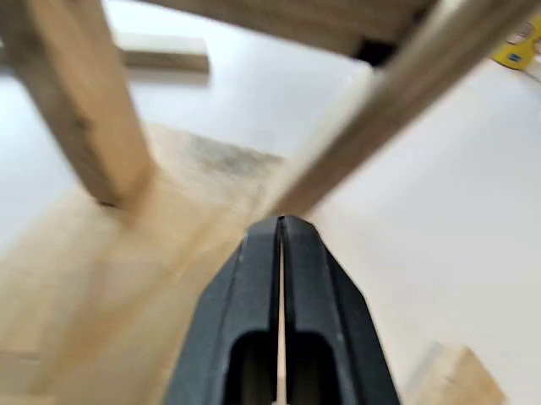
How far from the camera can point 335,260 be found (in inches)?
2.84

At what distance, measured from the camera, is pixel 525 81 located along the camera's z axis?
35.7 cm

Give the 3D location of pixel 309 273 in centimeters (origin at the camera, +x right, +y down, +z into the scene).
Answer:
(0.9, 1.5, 6.5)

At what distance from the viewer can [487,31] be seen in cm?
6.8

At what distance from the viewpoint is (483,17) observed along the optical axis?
6.6 centimetres

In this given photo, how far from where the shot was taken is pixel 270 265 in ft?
0.219

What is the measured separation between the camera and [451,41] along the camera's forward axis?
72mm

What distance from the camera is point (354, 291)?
6.5 centimetres

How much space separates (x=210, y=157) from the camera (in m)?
0.211

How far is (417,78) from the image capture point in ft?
0.264

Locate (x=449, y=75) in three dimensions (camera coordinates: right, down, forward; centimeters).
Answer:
(5.3, -4.2, 7.8)
